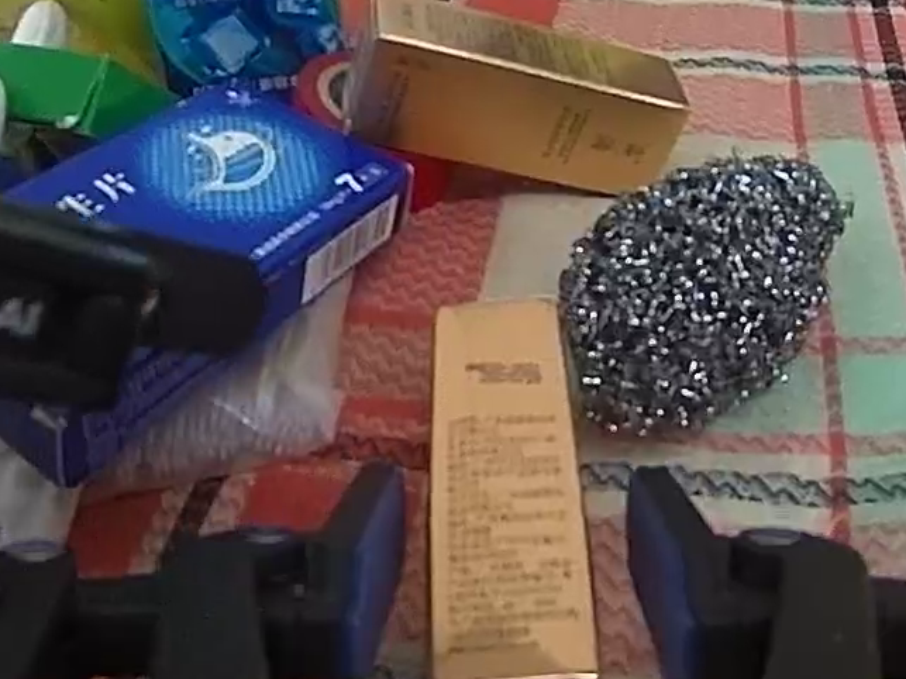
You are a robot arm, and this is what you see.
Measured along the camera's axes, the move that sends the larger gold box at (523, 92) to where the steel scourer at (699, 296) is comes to 0.032 metres right, 0.045 metres down and 0.057 metres back.
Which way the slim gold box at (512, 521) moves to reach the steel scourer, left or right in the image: right.
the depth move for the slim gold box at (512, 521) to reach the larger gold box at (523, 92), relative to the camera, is farther
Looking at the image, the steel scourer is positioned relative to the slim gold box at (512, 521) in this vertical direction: up.
